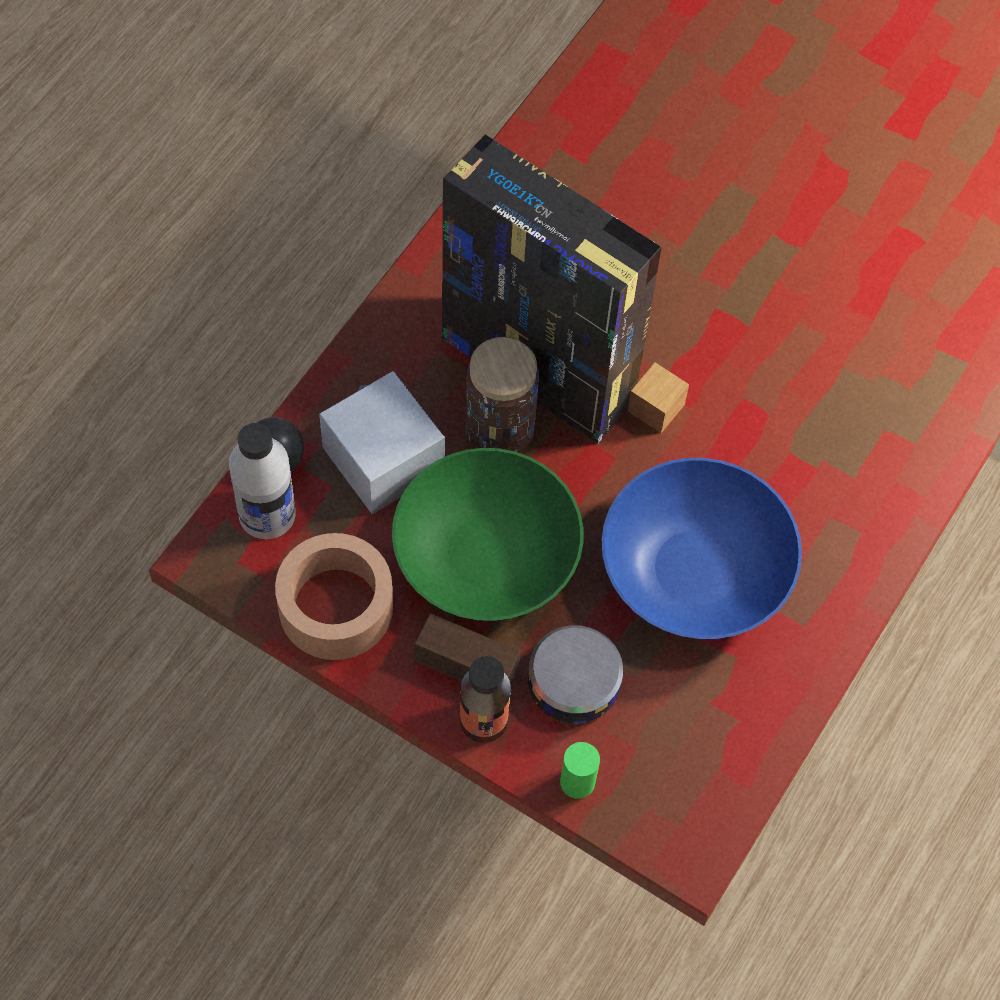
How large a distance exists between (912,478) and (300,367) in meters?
1.28

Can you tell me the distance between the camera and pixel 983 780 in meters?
2.79

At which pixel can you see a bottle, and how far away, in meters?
[484,700], 1.772 meters

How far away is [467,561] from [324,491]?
15.5 cm

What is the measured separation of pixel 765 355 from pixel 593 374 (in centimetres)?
23.5

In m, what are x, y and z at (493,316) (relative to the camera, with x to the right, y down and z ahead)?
(-0.006, -0.172, 1.934)

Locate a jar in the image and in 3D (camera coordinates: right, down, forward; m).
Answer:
[501,395], at (0.001, -0.095, 1.875)

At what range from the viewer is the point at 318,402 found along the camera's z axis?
200.5cm

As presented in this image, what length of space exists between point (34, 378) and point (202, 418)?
258mm

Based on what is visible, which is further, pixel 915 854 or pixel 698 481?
pixel 915 854

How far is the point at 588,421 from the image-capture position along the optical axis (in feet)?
6.46

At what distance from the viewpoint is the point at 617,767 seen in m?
1.85

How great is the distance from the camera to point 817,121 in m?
2.17

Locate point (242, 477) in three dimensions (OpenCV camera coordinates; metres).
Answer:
(-0.230, -0.020, 1.840)

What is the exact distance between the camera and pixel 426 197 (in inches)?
125.56

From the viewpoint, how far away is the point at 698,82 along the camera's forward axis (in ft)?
7.19

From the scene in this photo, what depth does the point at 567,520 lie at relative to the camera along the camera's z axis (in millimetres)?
1921

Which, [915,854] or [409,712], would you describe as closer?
[409,712]
